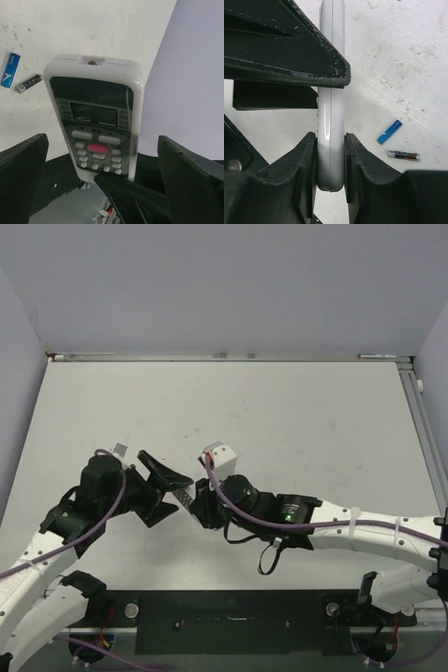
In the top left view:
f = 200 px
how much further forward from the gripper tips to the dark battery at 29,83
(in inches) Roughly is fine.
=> Approximately 5in
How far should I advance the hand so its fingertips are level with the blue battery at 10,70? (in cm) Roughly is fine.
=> Approximately 11cm
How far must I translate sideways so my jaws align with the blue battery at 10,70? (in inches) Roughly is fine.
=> 5in to the left
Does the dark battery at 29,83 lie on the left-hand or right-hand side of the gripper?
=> Left
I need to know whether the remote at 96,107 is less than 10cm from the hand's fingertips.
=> Yes
